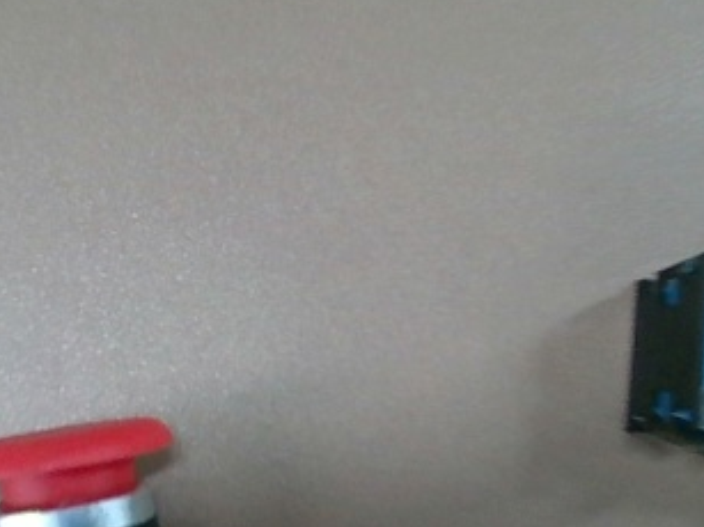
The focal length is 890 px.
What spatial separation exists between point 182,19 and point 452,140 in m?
0.061

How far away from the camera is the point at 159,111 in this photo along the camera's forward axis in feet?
0.597

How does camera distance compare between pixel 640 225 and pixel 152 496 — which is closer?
pixel 152 496

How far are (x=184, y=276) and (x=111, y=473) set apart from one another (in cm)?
4.5

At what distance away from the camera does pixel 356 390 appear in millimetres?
179

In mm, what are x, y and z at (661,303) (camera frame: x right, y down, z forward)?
(60, 9, 186)

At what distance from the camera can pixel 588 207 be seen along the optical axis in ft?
0.647

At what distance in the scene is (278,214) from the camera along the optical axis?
0.183 m

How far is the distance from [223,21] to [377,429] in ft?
0.293

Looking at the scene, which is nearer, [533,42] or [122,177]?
[122,177]

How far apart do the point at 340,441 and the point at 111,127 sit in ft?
0.257

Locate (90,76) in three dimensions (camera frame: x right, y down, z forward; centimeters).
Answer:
(-5.3, -3.8, 18.1)

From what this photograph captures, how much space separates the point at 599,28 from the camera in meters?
0.206

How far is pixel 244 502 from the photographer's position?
17.0 centimetres

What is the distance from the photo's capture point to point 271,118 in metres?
0.187

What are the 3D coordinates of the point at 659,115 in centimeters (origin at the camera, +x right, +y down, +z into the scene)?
(6.4, -3.0, 20.5)

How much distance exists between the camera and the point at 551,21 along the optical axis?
0.669ft

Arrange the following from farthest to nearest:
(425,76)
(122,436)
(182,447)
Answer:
(425,76)
(182,447)
(122,436)

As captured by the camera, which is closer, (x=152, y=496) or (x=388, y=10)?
(x=152, y=496)

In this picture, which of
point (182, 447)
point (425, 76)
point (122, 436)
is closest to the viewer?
point (122, 436)

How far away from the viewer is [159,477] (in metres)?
0.167

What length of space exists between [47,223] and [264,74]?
5.4 centimetres

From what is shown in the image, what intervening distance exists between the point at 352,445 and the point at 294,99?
7.2cm
